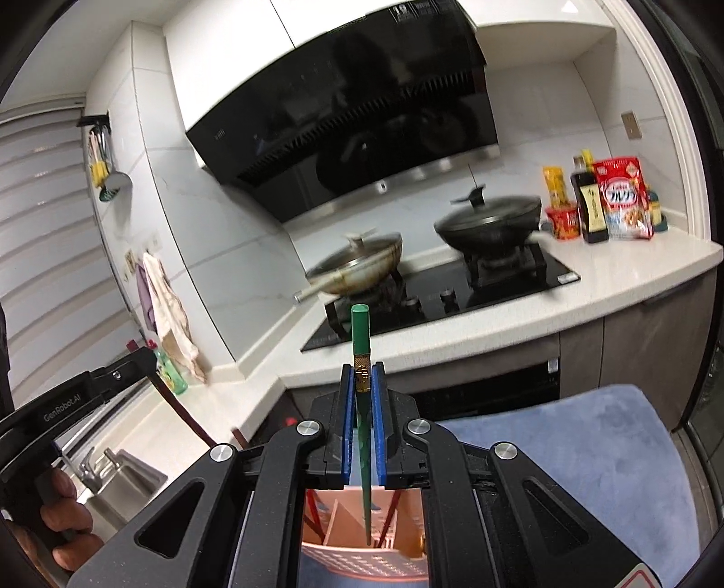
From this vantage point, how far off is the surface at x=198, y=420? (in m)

Somewhere near 0.602 m.

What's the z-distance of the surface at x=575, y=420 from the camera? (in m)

The surface at x=575, y=420 sits about 0.297 m away.

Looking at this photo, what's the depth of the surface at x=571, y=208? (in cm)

The surface at x=571, y=208 sits about 69.1 cm away.

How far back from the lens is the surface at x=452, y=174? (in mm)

Depth: 914 mm.

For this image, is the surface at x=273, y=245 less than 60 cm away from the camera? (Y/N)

N

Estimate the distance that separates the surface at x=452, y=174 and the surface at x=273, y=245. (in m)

Approximately 0.737 m.

